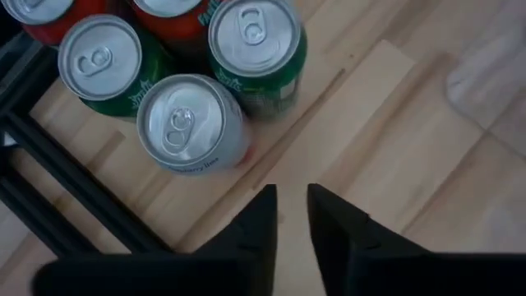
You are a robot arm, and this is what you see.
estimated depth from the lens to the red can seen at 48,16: 17 centimetres
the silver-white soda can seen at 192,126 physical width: 6 centimetres
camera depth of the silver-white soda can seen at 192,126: 16 centimetres
